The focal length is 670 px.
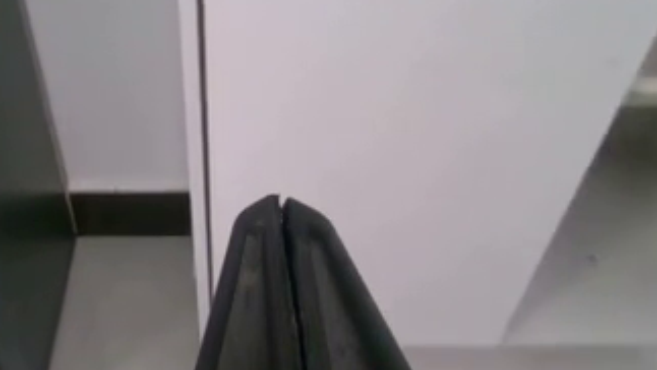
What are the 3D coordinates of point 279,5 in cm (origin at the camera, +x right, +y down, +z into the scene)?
(-2.7, -9.1, 35.1)

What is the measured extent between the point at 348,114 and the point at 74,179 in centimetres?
46.7

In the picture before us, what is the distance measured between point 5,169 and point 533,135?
0.415 meters

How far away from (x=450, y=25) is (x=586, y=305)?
362 millimetres

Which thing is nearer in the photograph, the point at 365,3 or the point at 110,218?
the point at 365,3

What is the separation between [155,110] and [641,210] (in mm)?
503

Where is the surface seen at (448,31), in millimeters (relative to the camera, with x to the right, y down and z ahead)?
(60, -79, 372)

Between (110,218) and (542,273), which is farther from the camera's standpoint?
(110,218)

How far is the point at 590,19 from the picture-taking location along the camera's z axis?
37.7cm

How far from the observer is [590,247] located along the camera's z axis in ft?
2.232

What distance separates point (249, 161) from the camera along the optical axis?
16.54 inches

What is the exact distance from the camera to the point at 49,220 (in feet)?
2.229

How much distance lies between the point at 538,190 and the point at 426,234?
7.6cm

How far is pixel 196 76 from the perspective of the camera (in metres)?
0.373

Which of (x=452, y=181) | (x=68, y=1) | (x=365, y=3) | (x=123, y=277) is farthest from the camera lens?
(x=123, y=277)

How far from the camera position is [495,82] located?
398 millimetres

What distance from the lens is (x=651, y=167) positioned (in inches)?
30.15

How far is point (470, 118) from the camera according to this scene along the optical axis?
16.26 inches

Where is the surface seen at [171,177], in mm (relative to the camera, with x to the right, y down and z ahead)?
(-184, -9, 768)

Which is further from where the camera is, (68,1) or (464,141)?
(68,1)

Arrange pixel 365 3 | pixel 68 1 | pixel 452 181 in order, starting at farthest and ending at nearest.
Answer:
1. pixel 68 1
2. pixel 452 181
3. pixel 365 3

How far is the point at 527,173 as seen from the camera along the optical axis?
447 millimetres

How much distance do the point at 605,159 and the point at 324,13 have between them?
1.681ft
